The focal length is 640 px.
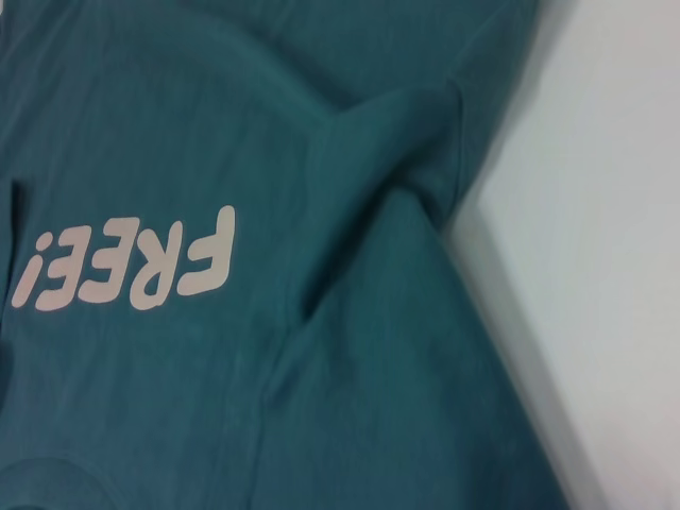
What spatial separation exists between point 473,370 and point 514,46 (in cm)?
14.4

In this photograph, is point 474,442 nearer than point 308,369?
Yes

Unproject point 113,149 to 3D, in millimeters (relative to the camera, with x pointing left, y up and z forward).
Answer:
(151, 71, 420)

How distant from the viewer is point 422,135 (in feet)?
0.908

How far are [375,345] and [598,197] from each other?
10.2 centimetres

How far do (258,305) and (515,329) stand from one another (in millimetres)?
123

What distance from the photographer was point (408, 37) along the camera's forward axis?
32.2 cm

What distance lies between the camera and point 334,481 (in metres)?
0.241

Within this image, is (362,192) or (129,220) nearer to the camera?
(362,192)

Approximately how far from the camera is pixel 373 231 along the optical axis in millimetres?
278

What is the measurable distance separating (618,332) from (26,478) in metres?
0.296

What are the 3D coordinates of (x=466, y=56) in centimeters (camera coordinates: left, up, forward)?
(-5.4, 9.0, 29.0)

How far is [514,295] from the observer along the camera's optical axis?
0.242m

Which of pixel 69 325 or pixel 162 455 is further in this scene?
pixel 69 325

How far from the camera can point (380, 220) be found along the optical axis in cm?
27.7

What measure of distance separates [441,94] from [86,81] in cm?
30.6

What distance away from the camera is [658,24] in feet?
0.840

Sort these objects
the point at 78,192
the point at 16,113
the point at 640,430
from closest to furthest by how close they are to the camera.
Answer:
the point at 640,430
the point at 78,192
the point at 16,113

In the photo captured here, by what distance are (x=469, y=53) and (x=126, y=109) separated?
0.802 ft

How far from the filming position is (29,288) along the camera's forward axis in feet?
1.326

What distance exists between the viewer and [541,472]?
207mm

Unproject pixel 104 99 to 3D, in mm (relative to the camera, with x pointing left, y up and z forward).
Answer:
(167, 110, 449)

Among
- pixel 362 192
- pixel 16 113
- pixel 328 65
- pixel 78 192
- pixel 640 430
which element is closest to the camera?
pixel 640 430
